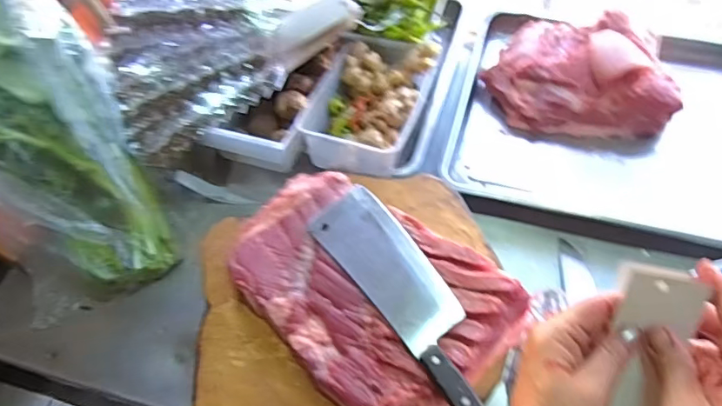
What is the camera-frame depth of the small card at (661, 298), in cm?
32.2
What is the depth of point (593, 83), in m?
0.79
